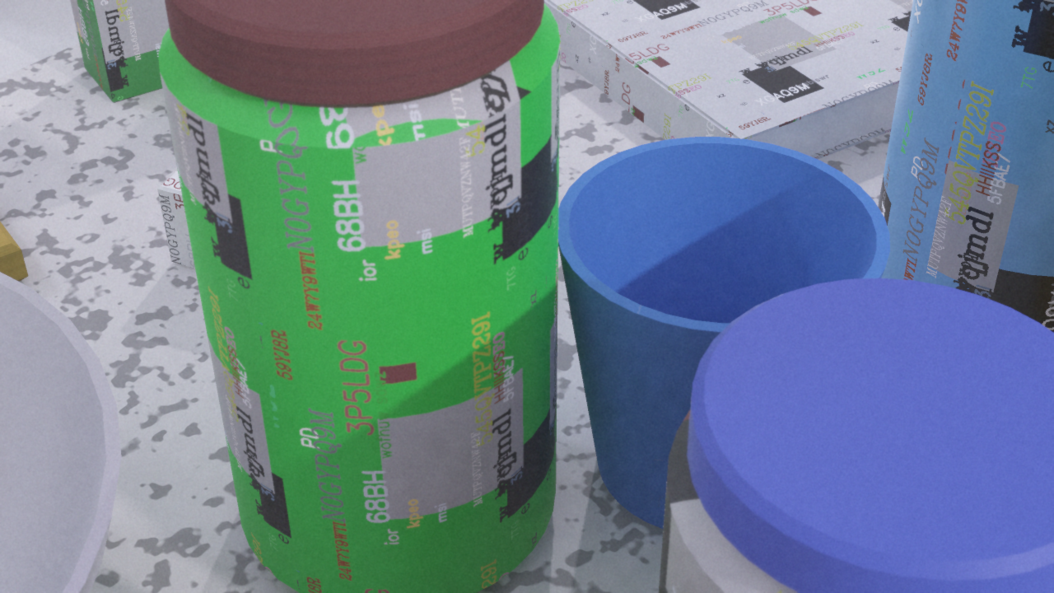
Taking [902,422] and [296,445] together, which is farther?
[296,445]

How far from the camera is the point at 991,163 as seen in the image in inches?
14.89

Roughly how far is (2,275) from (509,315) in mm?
129

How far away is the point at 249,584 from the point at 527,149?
5.43 inches

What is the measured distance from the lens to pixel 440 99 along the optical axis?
0.27 metres

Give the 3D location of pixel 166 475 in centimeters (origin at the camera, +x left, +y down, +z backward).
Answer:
(9.3, 4.6, -38.8)

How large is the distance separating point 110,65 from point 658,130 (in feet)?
0.63

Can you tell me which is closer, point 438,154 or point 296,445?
point 438,154

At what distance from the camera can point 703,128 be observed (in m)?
0.49

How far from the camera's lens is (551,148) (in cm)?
29.9

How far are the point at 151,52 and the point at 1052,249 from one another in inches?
12.28

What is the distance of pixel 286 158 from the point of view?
269mm

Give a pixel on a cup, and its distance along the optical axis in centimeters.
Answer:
[694,263], 38.8 centimeters

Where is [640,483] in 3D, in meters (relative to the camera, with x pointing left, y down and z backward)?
(-0.027, 0.045, -0.364)

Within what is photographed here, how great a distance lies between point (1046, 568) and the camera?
226mm

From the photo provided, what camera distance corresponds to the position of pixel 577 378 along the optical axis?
41.6cm

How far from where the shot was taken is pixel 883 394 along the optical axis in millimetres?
252
